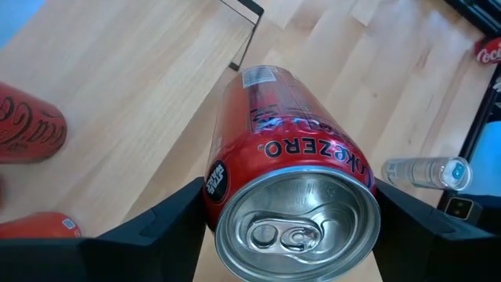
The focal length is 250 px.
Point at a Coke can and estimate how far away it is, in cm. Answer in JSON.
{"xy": [45, 224], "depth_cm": 21.7}
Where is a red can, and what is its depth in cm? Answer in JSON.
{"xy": [32, 120], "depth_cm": 20.1}
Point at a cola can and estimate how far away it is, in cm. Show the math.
Pixel: (294, 218)
Edges: (207, 173), (372, 173)
Apparent size = 372 - 207 = 165 px
Real size: about 5.4 cm
Depth = focal length * real size / apparent size = 250 * 5.4 / 165 = 8.2 cm
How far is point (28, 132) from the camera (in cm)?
19.9
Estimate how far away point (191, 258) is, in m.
0.081
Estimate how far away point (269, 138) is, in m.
0.078
